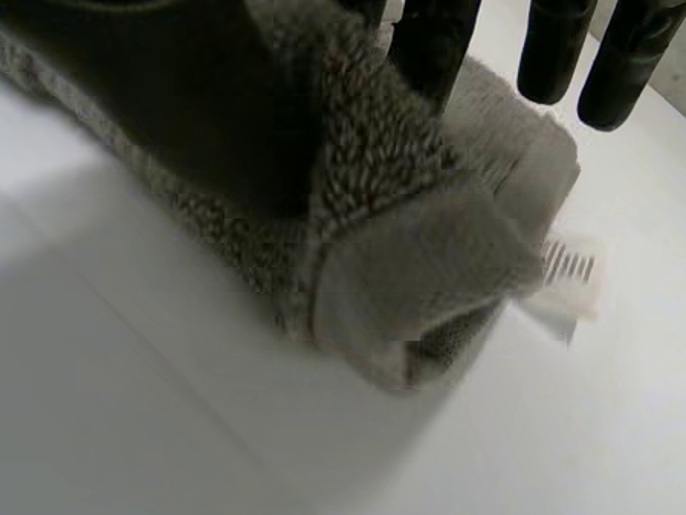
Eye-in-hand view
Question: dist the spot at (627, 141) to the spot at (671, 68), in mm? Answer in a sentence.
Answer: As the crow flies, the spot at (627, 141) to the spot at (671, 68) is 145 mm.

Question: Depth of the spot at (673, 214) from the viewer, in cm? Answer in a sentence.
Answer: Relative to the camera, the spot at (673, 214) sits at a depth of 38.4 cm.

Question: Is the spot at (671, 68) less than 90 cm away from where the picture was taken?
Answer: yep

